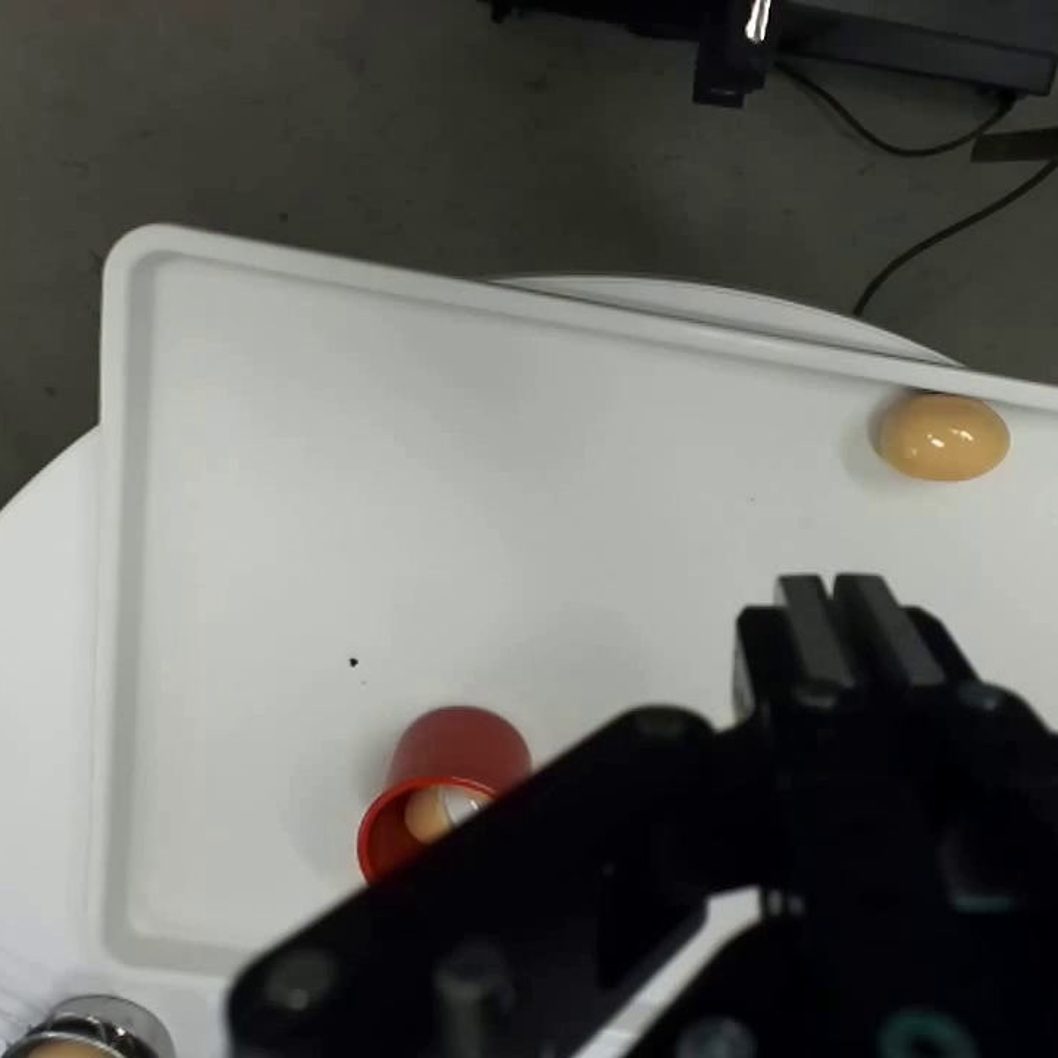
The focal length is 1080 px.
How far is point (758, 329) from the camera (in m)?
0.56
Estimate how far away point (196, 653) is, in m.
0.63
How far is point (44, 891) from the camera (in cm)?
69.1
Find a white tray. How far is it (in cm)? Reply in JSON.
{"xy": [469, 487], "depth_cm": 59.5}
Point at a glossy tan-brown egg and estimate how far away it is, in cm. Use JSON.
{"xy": [945, 431], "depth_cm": 54.5}
